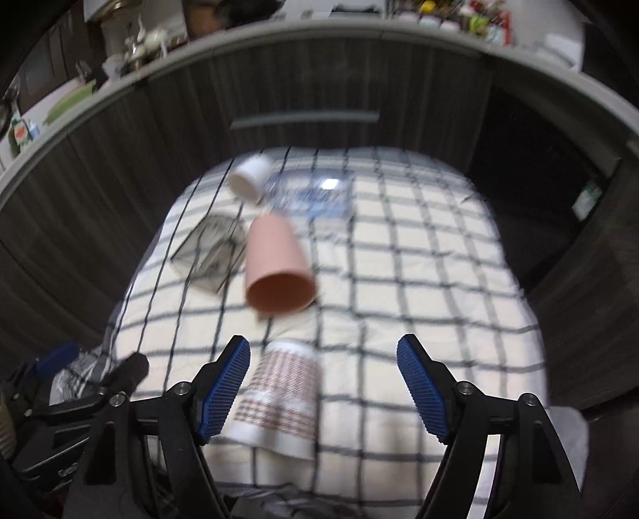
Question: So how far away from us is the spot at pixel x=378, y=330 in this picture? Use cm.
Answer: 25.7

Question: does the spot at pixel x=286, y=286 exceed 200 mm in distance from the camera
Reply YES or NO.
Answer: YES

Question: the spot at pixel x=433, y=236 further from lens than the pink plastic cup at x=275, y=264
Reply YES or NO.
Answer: YES

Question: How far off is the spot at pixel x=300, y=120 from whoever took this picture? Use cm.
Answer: 82.3

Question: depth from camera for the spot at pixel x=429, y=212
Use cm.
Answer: 36.1

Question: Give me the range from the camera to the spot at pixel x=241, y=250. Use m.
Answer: 0.333

